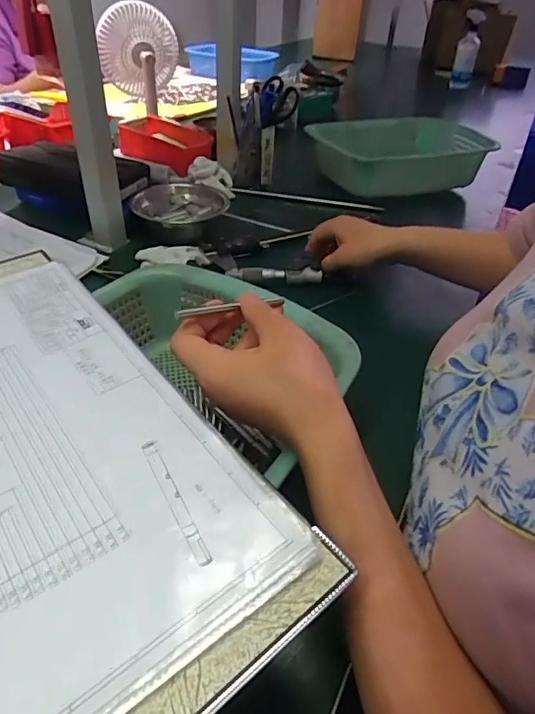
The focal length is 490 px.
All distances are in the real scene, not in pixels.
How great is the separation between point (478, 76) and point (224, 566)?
77.90 inches

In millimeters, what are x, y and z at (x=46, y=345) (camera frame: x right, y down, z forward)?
(-141, -7, 309)

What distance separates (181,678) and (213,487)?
8.0cm

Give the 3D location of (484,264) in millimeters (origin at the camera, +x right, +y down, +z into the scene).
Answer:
(223, -96, 499)

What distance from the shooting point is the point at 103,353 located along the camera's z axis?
304mm

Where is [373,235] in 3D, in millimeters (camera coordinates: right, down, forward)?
(115, -132, 529)

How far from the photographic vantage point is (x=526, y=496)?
208mm

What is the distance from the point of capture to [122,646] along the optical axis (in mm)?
183

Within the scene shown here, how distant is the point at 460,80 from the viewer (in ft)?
4.959

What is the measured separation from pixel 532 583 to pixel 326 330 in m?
0.226

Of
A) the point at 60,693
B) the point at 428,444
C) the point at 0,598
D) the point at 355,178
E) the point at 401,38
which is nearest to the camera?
the point at 60,693

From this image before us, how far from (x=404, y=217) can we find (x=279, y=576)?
2.329ft

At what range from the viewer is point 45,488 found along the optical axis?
23.2 cm

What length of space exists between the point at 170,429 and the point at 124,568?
0.076 metres

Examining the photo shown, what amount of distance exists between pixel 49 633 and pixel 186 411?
122 mm

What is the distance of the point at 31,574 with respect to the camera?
20.2 cm

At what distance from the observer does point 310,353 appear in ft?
0.885

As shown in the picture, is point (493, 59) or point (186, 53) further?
point (493, 59)

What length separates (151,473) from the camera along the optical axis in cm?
24.2

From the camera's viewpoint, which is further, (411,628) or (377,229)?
(377,229)

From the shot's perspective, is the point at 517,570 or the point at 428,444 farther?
the point at 428,444

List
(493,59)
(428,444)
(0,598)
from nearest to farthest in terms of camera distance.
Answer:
(0,598) < (428,444) < (493,59)

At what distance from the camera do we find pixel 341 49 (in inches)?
71.64
